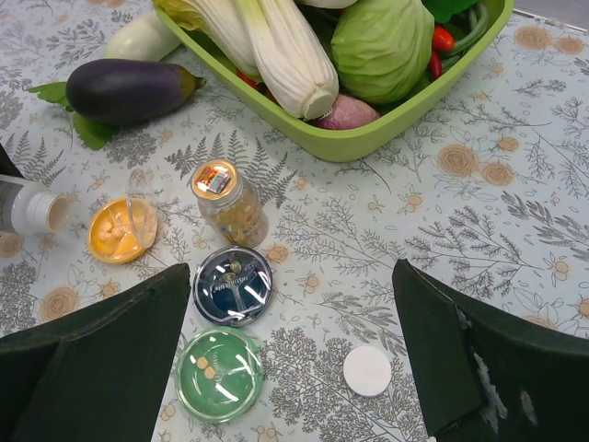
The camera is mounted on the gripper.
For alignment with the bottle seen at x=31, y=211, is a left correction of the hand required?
Yes.
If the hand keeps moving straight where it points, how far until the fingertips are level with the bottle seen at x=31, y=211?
12.6 centimeters.
